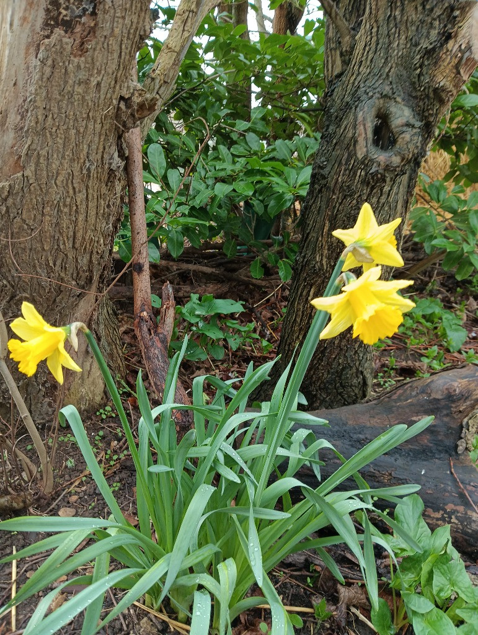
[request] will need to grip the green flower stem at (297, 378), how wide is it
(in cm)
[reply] 1.0
